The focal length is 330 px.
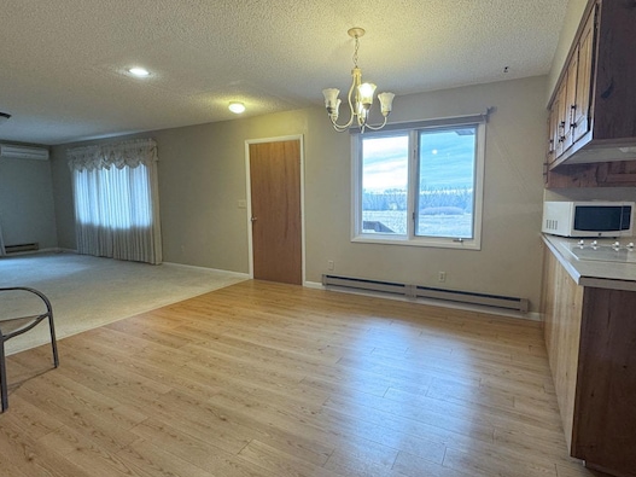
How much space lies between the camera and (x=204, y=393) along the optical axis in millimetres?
2175

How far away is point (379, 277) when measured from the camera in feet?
13.0

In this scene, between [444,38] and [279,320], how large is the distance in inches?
110

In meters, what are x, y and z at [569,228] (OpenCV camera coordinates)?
(1.86, -0.07, 2.31)

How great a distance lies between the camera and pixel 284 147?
14.8 feet

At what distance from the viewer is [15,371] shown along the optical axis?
8.30ft

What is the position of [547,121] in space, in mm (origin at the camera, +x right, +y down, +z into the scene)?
(2151, -1098, 2925)

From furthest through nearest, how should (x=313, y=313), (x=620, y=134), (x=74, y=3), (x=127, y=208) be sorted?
(x=127, y=208), (x=313, y=313), (x=74, y=3), (x=620, y=134)

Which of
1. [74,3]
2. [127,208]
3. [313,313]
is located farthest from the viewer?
[127,208]

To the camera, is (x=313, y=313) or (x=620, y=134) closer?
(x=620, y=134)

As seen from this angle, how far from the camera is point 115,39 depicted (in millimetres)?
2521

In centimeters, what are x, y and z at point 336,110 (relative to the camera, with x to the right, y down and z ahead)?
(15, -102, 262)

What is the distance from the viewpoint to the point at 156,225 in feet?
19.6

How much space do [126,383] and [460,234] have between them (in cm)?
320

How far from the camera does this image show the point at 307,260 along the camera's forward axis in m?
4.53

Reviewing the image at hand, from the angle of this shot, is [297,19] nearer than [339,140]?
Yes

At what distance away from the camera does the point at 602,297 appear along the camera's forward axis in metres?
1.32

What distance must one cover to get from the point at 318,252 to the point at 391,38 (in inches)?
106

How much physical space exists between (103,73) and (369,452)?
3719 millimetres

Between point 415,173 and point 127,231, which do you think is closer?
point 415,173

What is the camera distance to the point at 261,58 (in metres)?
2.78

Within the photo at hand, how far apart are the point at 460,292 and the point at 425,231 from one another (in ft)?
2.53

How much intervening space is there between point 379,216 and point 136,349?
276cm
